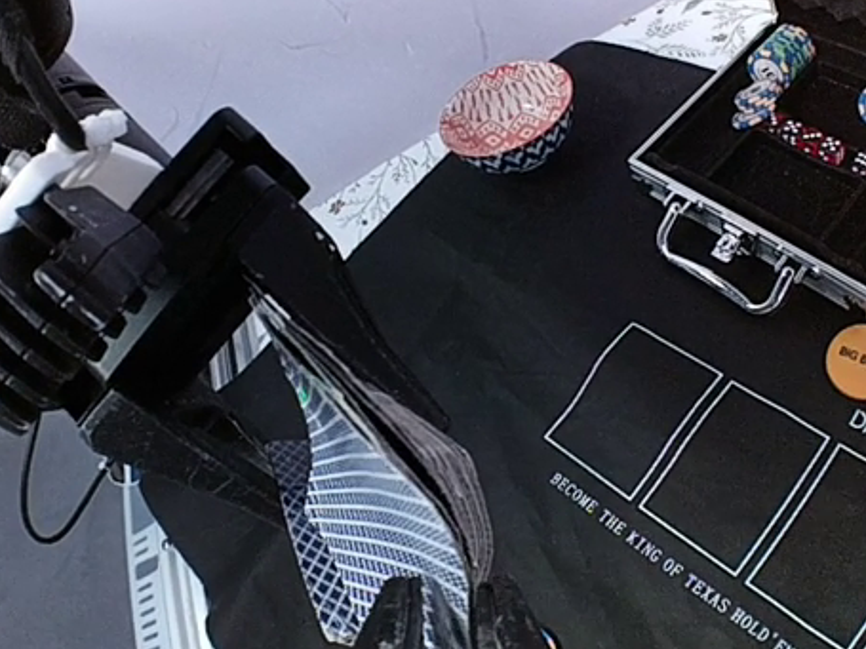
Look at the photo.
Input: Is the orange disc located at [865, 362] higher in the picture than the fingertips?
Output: yes
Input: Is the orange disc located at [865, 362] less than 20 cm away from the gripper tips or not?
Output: no
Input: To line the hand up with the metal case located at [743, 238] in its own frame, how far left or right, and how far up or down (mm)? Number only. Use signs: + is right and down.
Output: (+193, +58)
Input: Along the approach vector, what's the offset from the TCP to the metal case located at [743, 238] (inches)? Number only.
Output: 11.4
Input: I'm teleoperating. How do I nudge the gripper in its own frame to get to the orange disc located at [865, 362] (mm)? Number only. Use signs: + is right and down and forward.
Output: (+248, +98, +203)
